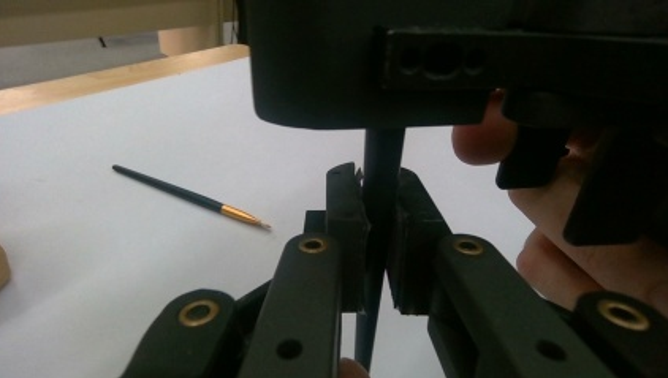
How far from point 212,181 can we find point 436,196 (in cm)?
21.6

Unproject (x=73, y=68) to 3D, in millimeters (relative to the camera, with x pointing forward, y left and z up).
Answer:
(1806, 1382, 639)

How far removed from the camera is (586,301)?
0.060 m

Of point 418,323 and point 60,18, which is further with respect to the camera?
point 60,18

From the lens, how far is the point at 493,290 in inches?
2.40

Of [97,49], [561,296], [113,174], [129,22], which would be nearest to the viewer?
[561,296]

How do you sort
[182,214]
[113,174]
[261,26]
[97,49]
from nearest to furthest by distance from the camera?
1. [261,26]
2. [182,214]
3. [113,174]
4. [97,49]

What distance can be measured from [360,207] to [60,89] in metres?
0.500

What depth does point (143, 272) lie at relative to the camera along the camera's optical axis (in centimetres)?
22.9

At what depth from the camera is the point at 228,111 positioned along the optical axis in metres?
0.409

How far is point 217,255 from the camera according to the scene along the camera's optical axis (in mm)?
250

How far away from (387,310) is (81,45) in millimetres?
2555

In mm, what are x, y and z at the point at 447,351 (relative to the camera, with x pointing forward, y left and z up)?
(72, -24, -34)

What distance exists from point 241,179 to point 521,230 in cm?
26.8

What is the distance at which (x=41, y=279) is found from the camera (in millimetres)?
214

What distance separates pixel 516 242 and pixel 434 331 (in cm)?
27.3

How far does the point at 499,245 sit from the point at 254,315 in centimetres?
28.8

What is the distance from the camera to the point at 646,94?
0.071 meters

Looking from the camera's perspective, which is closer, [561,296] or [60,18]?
[561,296]

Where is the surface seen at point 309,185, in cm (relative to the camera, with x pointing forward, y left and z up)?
(32.8, 2.3, 0.3)

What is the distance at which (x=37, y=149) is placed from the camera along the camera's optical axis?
0.995 ft

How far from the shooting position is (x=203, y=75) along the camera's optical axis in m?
0.471

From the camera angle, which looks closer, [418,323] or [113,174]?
[418,323]
